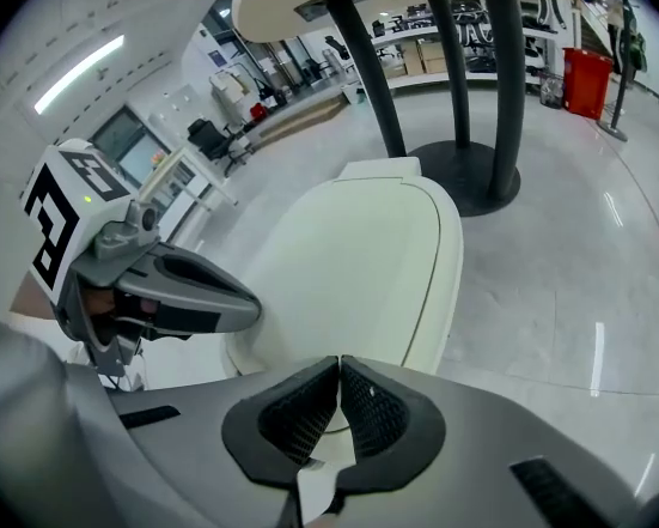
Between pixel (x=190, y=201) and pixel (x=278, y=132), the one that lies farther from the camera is pixel (x=190, y=201).
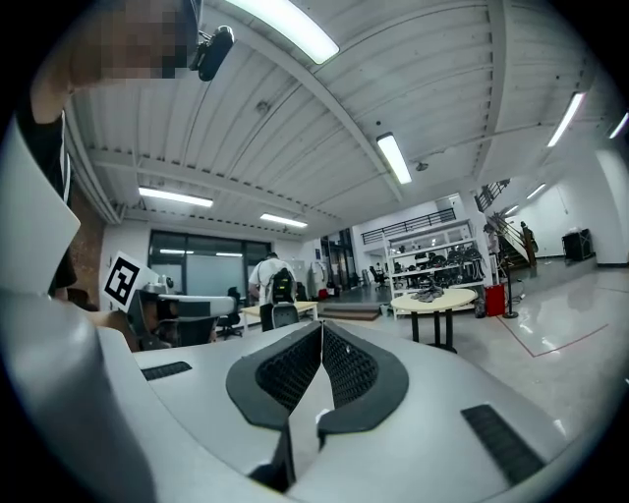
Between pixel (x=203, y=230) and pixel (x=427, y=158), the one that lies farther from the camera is pixel (x=203, y=230).
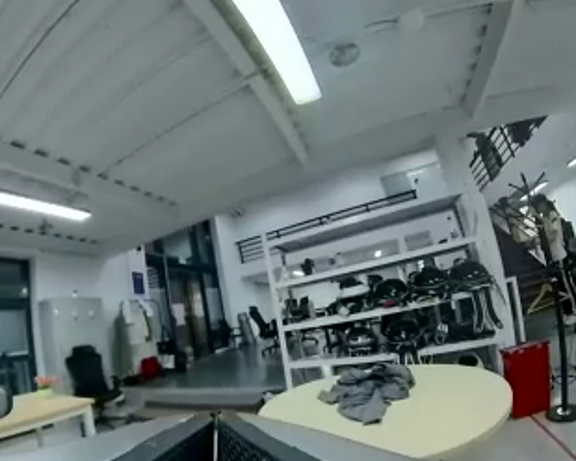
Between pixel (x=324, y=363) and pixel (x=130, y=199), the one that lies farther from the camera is pixel (x=130, y=199).
